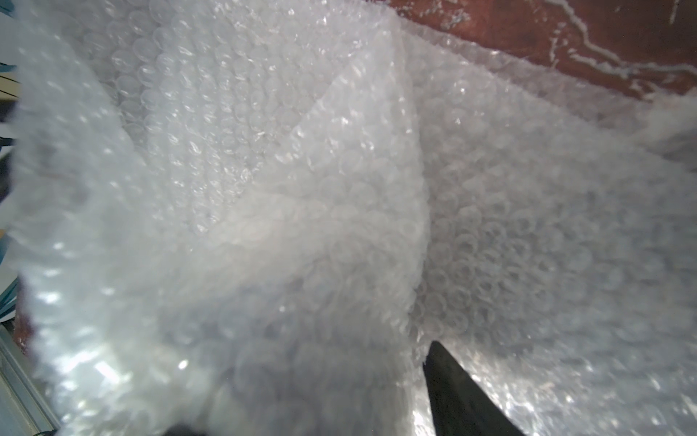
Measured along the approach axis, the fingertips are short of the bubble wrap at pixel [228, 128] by 6 centimeters.
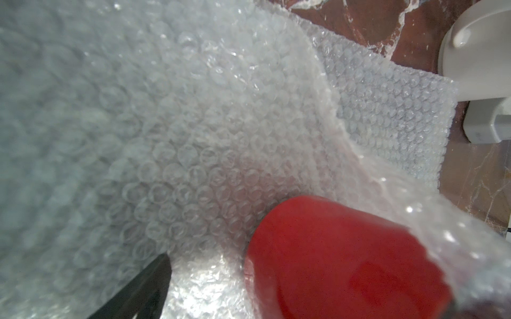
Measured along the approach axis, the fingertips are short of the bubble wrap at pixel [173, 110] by 3 centimeters.
